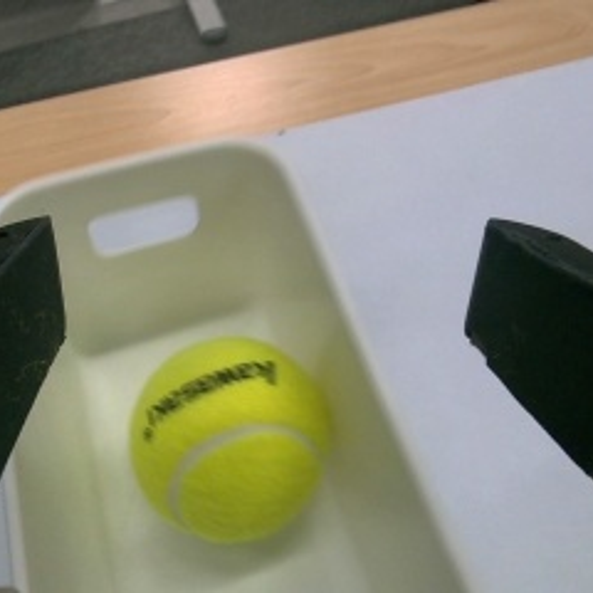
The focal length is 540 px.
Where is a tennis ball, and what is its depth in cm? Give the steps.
Location: (231, 423)
Edges: (140, 394), (317, 482)
Size in the image = sqrt((317 - 140)^2 + (482 - 394)^2) = 198 px
Actual size: about 6.3 cm
Depth = focal length * actual size / size in the image = 540 * 6.3 / 198 = 17.2 cm
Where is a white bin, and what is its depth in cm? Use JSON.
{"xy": [191, 253], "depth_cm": 21.7}
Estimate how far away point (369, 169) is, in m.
0.299
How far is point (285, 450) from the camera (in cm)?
16.0
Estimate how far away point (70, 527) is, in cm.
17.6
